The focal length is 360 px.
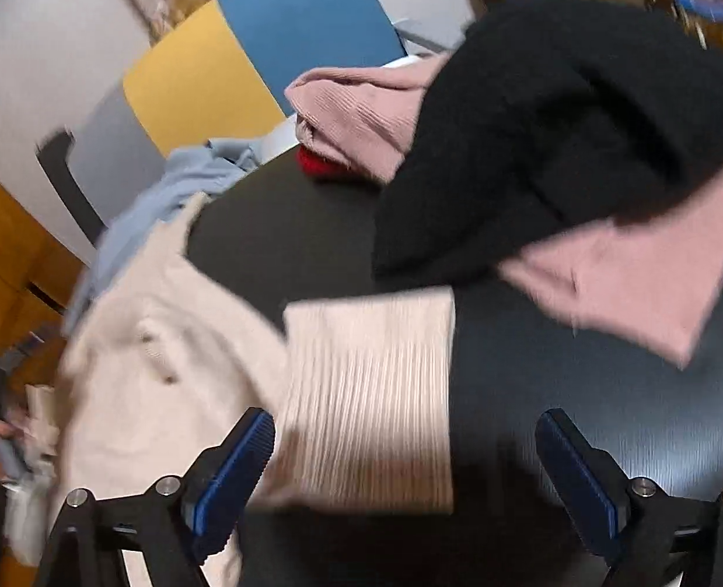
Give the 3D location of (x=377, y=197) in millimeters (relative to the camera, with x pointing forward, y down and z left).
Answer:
(321, -88, -13)

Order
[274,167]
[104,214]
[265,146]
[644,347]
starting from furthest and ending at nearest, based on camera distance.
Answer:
1. [104,214]
2. [265,146]
3. [274,167]
4. [644,347]

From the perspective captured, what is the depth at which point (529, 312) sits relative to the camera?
19.2 centimetres

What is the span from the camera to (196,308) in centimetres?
34.0

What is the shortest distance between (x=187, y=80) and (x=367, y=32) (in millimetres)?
511

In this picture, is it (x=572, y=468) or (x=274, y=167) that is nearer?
(x=572, y=468)

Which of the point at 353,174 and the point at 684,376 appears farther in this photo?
the point at 353,174

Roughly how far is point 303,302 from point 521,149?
197 mm

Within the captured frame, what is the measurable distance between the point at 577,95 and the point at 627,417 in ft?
0.571

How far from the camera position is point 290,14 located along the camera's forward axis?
0.725 m

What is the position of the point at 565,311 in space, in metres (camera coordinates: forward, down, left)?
(0.178, 0.010, -0.114)

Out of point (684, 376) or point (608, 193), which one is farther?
point (608, 193)

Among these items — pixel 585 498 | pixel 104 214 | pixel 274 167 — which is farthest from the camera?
pixel 104 214

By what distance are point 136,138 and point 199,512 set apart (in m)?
1.176

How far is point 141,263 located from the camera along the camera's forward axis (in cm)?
50.7

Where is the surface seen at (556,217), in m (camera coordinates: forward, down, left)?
(0.182, -0.045, -0.111)

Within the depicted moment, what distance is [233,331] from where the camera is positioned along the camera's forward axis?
0.301 m

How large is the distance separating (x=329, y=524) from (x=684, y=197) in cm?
29.9

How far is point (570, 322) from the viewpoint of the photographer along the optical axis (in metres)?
0.175

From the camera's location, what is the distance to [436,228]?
0.713 ft

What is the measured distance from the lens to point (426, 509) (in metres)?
0.163

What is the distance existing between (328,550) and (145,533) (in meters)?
0.159

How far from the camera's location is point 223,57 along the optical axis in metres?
0.774
